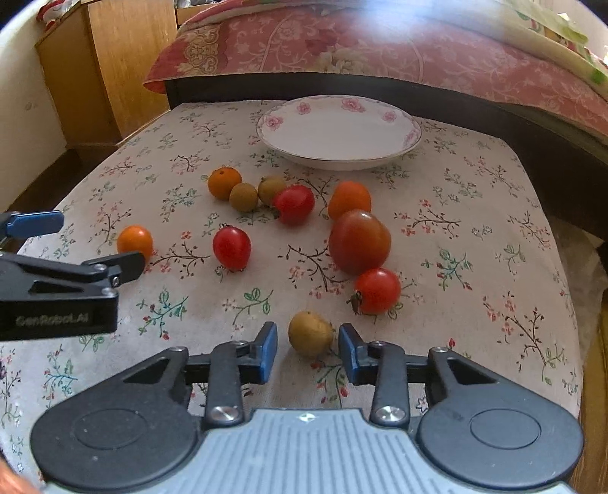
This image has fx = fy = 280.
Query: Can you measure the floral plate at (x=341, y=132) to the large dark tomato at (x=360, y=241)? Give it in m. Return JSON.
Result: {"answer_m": 0.203}
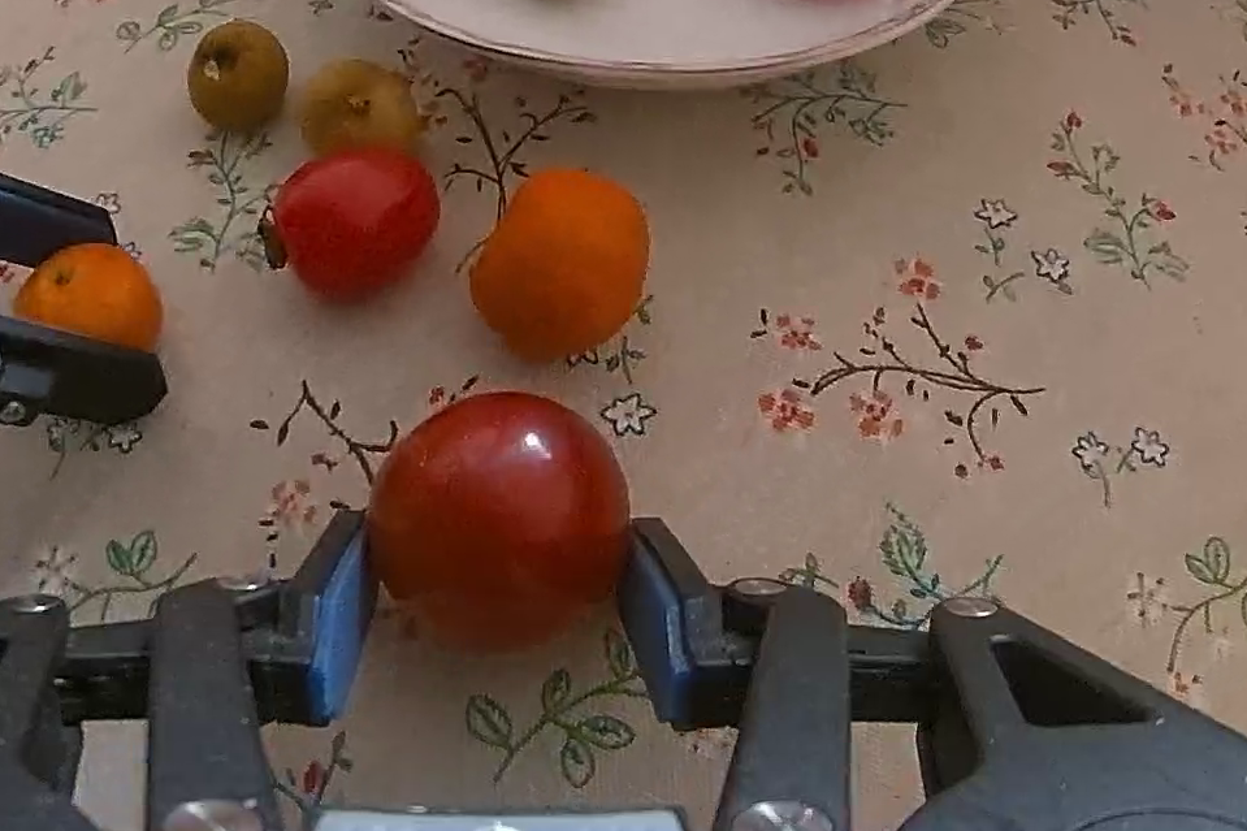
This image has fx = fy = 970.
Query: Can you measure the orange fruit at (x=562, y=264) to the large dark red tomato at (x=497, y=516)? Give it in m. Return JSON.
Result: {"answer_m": 0.063}
